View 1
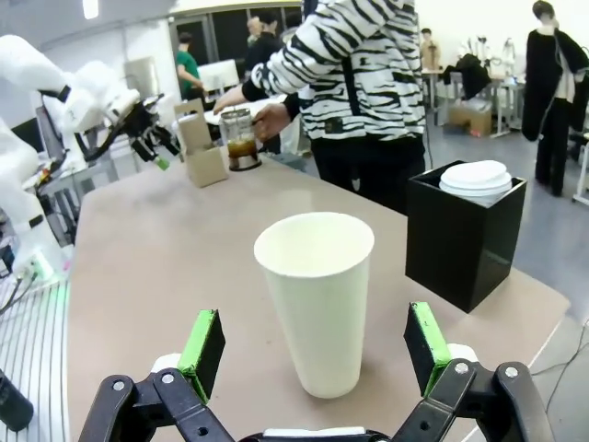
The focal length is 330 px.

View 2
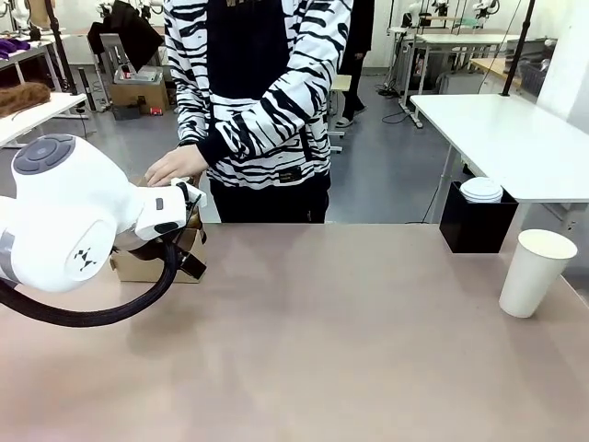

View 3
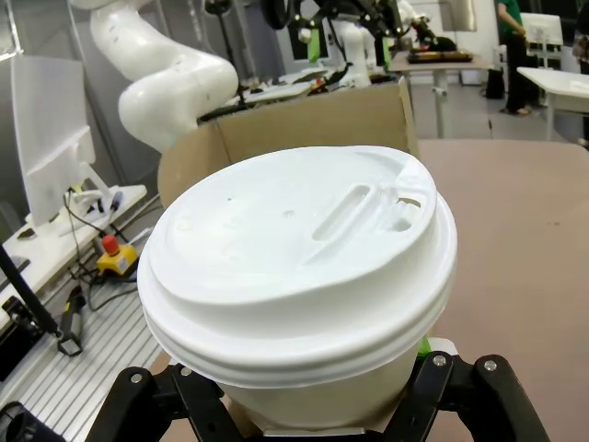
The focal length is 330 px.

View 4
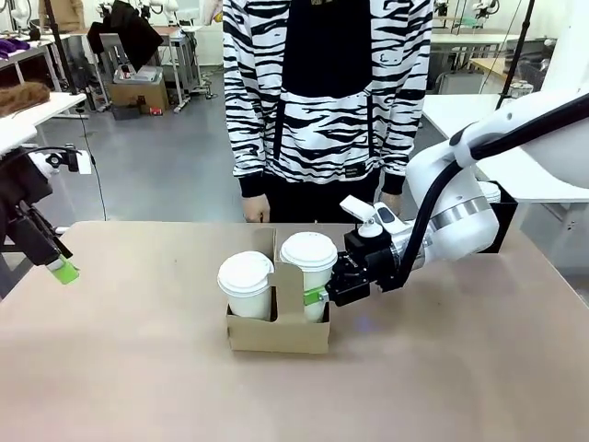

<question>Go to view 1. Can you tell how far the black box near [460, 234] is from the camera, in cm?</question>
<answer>Roughly 33.3 cm</answer>
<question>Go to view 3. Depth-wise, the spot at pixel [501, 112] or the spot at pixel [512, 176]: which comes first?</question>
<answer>The spot at pixel [512, 176]</answer>
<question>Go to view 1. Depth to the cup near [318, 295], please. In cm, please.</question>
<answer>Roughly 21.6 cm</answer>
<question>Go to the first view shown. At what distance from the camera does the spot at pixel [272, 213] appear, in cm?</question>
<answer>Roughly 67.0 cm</answer>
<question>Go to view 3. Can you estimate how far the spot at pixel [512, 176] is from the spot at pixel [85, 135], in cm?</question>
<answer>Roughly 110.9 cm</answer>
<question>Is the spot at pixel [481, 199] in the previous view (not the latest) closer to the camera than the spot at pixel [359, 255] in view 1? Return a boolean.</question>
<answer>False</answer>
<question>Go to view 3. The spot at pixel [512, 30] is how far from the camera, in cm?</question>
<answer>Roughly 276.0 cm</answer>
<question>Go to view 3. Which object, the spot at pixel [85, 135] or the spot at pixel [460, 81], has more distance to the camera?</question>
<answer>The spot at pixel [460, 81]</answer>
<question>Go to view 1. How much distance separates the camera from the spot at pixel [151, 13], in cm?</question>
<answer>Roughly 504.9 cm</answer>
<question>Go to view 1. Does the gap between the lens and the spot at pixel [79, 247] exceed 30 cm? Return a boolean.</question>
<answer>True</answer>
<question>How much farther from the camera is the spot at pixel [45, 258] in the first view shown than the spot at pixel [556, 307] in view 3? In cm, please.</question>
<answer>55.1 cm</answer>
